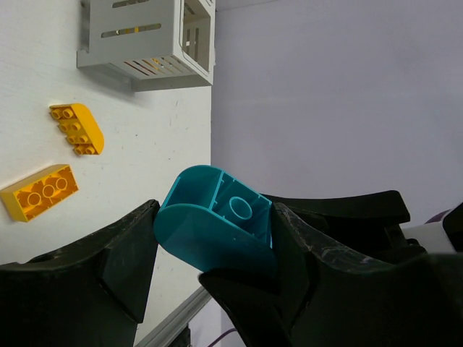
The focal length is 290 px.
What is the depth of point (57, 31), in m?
0.306
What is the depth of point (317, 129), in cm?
67.7
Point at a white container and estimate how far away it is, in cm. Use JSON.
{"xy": [156, 43], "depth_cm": 29.3}
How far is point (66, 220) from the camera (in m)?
0.325
